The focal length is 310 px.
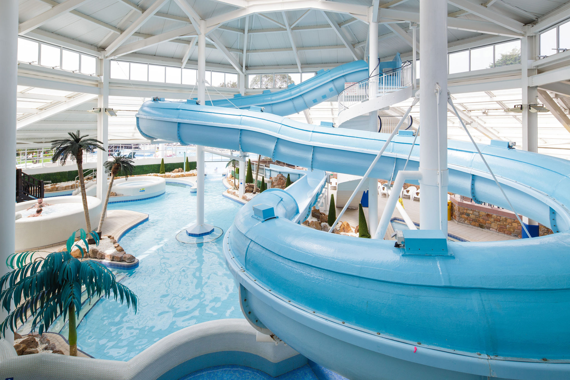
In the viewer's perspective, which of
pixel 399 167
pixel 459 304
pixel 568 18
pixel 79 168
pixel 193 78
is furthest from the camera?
pixel 193 78

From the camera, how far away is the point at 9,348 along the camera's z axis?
14.1 ft

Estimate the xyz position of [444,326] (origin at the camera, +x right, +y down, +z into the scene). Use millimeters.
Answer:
(1063, 909, 2051)

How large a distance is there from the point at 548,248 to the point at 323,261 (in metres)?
1.63

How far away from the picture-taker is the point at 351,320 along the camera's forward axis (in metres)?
2.32

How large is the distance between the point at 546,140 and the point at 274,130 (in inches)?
554

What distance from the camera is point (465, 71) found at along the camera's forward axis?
11023mm

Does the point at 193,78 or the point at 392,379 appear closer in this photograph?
the point at 392,379

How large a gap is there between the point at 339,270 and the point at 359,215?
315 inches

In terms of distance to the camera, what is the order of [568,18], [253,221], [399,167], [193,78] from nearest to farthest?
[253,221] < [399,167] < [568,18] < [193,78]

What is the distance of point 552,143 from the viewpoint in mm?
13742

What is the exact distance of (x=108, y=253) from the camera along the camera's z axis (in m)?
8.98

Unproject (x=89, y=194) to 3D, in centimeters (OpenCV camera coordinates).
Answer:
(-1046, 22, 1647)

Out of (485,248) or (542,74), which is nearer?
(485,248)

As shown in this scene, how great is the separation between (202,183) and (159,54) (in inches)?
297

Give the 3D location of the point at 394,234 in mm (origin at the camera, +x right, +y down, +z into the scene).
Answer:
(1062, 432, 2990)

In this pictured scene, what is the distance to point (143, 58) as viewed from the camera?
45.4 feet

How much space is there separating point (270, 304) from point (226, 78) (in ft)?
52.0

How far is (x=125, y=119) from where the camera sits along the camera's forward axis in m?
19.5

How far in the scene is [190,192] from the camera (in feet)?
63.3

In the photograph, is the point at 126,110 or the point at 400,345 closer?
the point at 400,345

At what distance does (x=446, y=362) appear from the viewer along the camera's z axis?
1975 millimetres

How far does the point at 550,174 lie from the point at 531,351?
2548 millimetres
